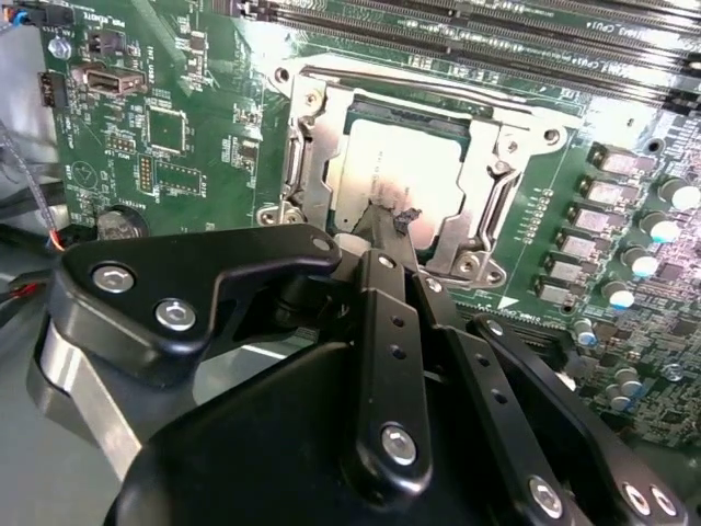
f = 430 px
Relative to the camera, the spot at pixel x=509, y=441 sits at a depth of 0.073 m.
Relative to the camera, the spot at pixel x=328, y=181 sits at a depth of 0.160 m.
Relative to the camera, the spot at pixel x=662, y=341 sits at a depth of 0.172 m.
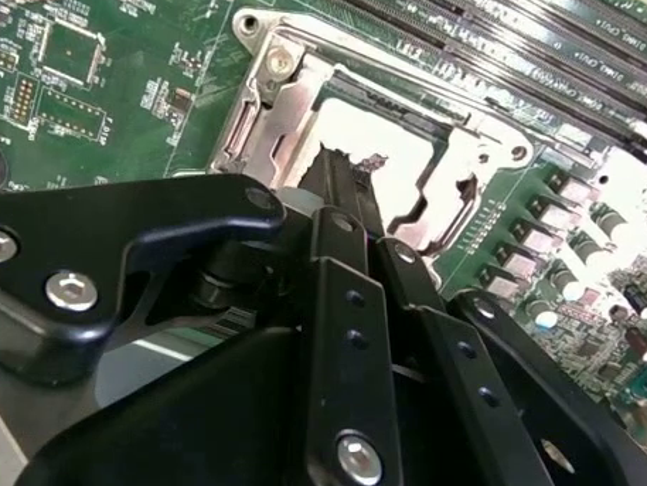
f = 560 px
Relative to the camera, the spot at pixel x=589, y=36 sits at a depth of 0.163 m.
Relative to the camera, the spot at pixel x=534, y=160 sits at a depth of 0.185 m.
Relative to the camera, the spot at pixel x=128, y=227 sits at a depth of 0.086 m.
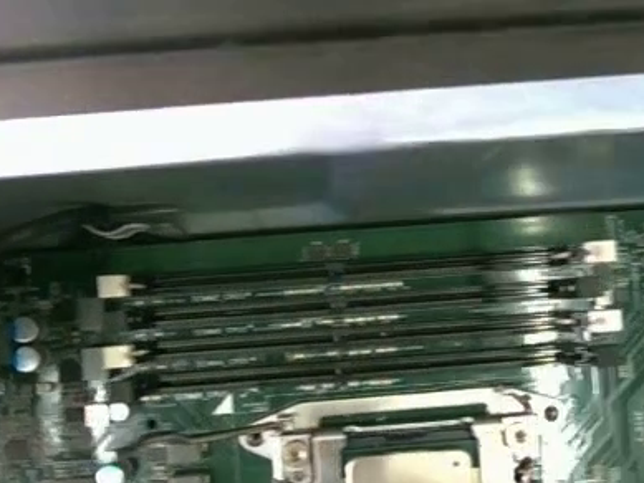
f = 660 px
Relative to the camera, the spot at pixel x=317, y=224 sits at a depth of 0.203 m.
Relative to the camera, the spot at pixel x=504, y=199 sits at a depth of 0.188 m.
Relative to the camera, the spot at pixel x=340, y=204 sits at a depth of 0.185 m.
